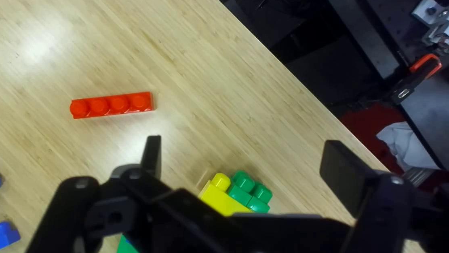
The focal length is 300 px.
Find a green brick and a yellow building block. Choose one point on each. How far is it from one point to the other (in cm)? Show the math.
Green brick: at (237, 193), depth: about 43.8 cm
Yellow building block: at (214, 196), depth: about 43.8 cm
Difference across the image: about 3.4 cm
Depth difference = 43.8 - 43.8 = 0.0 cm
Straight-line distance = sqrt(difference across the image^2 + depth difference^2) = sqrt(3.4^2 + 0.0^2) = 3.4 cm
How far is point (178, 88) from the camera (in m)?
0.505
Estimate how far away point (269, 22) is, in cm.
106.4
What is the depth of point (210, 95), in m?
0.504
